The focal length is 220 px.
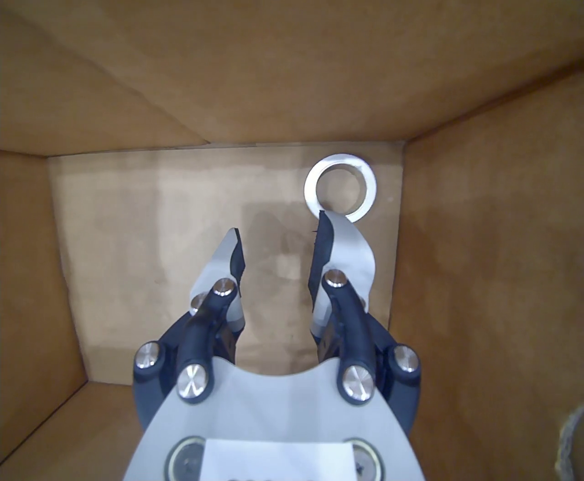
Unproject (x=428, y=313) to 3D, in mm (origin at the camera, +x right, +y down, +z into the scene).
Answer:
(88, 49, 125)

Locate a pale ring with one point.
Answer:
[310, 189]

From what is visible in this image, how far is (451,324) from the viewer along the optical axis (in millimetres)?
106

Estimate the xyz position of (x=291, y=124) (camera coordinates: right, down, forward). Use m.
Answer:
(0.005, -0.062, 0.123)

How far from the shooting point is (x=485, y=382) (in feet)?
0.27

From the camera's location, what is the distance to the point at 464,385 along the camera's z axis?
0.09m

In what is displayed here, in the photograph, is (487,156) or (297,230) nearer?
(487,156)

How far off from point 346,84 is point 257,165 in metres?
0.09

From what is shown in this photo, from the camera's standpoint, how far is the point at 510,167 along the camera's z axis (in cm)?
7.7

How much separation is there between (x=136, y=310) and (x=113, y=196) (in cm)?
9.9

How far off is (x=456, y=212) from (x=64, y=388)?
334 millimetres

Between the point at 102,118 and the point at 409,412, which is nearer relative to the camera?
the point at 409,412

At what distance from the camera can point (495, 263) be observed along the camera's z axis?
0.08 metres

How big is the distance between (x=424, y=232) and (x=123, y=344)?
26.3 cm

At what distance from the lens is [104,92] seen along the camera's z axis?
0.08 metres

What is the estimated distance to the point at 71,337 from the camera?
0.19 meters

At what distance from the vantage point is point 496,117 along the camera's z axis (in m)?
0.08

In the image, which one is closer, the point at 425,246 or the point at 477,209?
the point at 477,209
